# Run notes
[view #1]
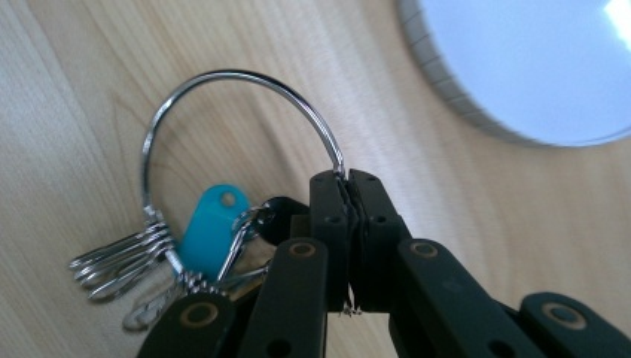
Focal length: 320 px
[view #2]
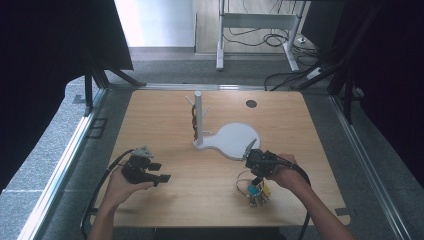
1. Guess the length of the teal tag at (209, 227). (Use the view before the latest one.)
39 mm
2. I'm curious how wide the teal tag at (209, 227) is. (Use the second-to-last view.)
19 mm
